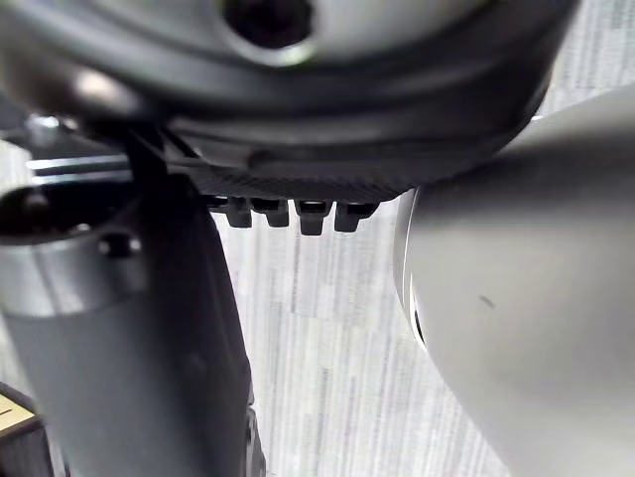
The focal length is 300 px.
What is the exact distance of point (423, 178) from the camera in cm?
7.0

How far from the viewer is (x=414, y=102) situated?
49mm

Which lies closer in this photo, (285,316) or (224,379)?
(224,379)

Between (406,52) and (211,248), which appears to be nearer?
(406,52)

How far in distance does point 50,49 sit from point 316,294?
0.711 metres

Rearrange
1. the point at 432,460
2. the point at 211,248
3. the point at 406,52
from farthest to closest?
the point at 432,460, the point at 211,248, the point at 406,52

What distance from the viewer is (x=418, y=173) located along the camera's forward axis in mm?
66

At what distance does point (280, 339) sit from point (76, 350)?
2.542 feet

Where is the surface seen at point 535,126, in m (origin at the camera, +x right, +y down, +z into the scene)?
(0.050, -0.028, 0.071)

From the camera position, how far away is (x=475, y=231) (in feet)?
0.226

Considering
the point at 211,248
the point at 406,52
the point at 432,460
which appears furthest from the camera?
the point at 432,460

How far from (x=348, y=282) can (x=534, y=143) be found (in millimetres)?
653

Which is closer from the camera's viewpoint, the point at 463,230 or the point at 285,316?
the point at 463,230

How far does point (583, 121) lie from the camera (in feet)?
0.200

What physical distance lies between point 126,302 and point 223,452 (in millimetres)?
42

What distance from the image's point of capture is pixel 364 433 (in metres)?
0.778

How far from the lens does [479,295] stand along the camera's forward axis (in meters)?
0.066

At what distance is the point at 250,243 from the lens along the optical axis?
29.40 inches

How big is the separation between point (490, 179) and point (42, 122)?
8.5 cm

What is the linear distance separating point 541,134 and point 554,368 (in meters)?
0.049

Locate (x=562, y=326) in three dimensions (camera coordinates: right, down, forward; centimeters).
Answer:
(4.2, 1.5, 5.2)

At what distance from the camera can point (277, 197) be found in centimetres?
8.7

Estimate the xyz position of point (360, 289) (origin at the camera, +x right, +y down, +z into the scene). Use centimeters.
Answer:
(8.9, 11.1, 70.6)
